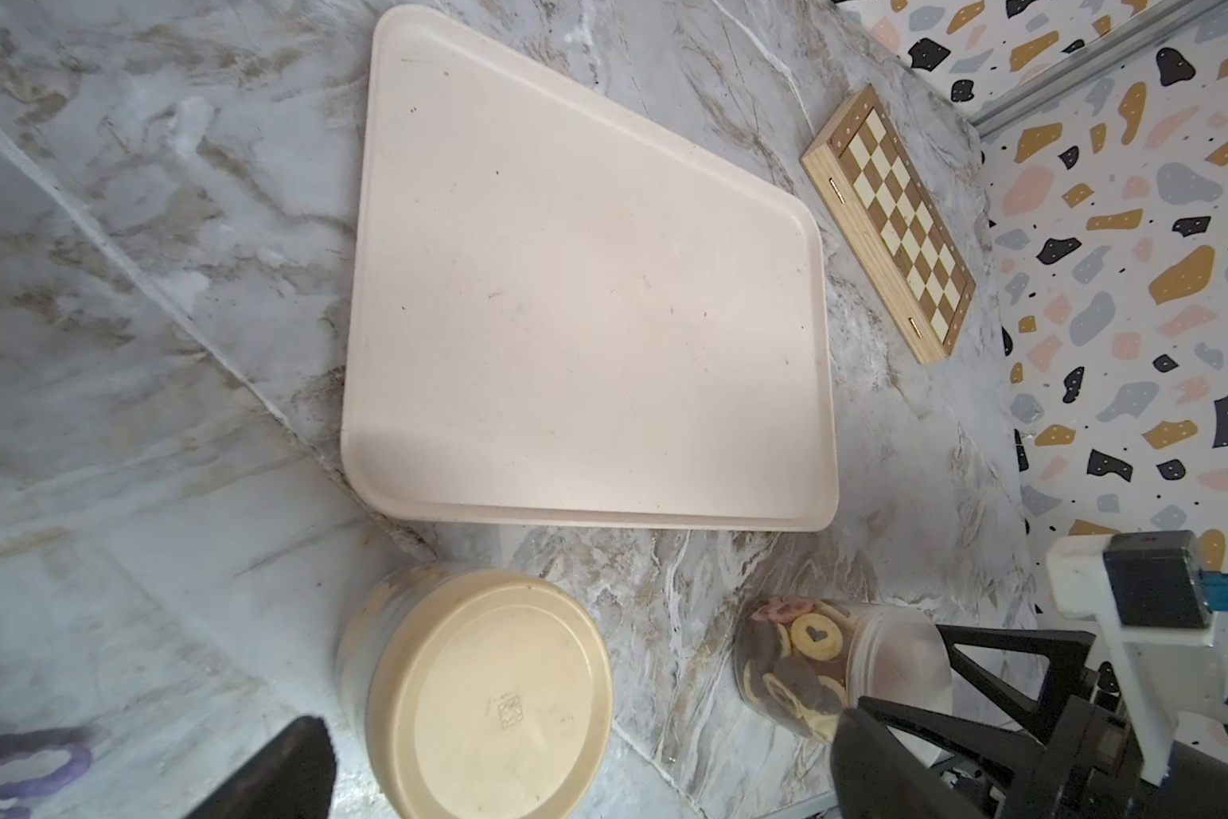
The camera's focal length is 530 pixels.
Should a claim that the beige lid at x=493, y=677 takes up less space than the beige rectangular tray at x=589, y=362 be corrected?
No.
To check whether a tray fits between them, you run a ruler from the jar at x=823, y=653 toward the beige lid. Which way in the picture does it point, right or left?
Left.
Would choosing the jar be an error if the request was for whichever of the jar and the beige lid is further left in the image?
Yes.
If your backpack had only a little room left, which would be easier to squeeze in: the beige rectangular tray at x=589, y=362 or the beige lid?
The beige lid.
